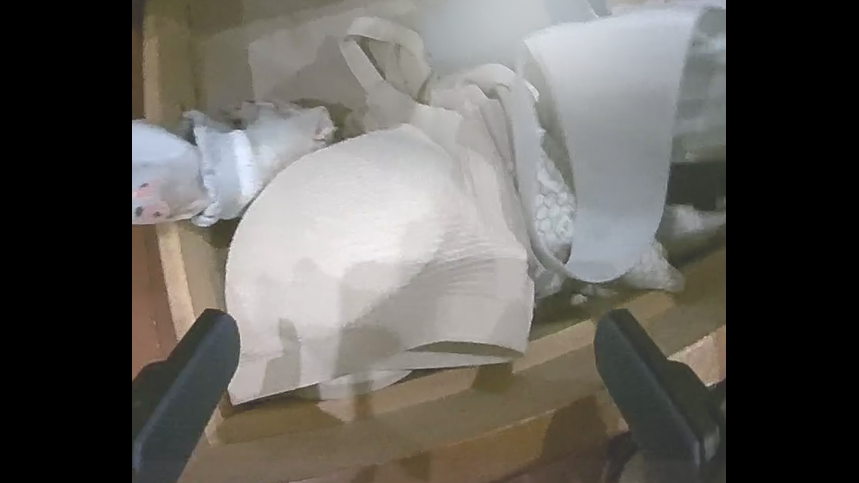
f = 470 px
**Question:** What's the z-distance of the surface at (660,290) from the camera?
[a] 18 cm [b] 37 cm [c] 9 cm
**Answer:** a

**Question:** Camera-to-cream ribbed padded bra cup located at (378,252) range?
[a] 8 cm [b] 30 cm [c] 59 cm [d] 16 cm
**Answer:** d

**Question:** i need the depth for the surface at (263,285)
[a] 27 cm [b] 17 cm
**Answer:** b

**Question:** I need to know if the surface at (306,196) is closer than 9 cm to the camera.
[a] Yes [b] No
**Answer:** b

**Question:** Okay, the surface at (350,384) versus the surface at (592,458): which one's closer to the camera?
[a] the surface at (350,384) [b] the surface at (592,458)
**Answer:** a

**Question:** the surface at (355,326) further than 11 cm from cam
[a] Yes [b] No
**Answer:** a

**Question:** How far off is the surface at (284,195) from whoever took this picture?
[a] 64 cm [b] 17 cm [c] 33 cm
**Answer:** b

